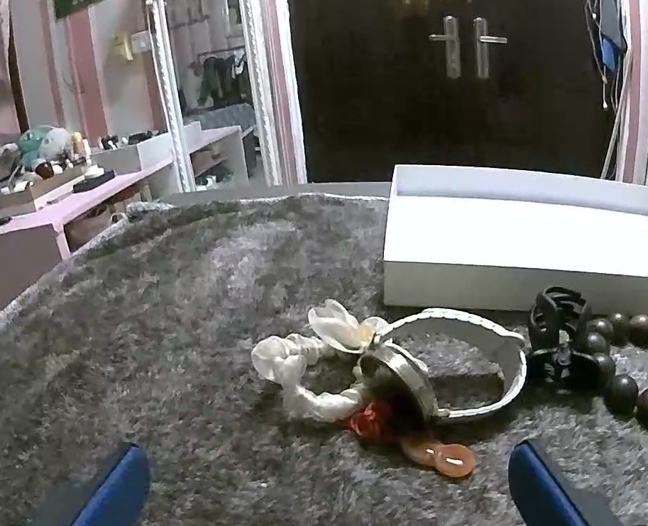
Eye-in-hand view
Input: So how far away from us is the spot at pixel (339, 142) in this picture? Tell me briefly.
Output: The depth of the spot at pixel (339, 142) is 1.91 metres.
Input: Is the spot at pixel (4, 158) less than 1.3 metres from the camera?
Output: no
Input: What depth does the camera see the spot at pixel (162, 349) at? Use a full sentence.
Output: In this image, the depth of the spot at pixel (162, 349) is roughly 0.27 metres.
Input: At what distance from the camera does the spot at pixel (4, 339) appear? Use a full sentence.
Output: The spot at pixel (4, 339) lies at roughly 0.29 metres from the camera.
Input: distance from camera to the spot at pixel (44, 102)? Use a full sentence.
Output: From where the picture was taken, the spot at pixel (44, 102) is about 1.67 metres away.
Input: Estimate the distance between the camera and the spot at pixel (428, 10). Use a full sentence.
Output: Relative to the camera, the spot at pixel (428, 10) sits at a depth of 1.58 metres.
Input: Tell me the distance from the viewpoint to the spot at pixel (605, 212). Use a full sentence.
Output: Seen from the camera, the spot at pixel (605, 212) lies at a depth of 0.44 metres.
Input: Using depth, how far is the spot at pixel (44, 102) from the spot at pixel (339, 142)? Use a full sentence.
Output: Measured in 3D, the distance from the spot at pixel (44, 102) to the spot at pixel (339, 142) is 1.41 metres.
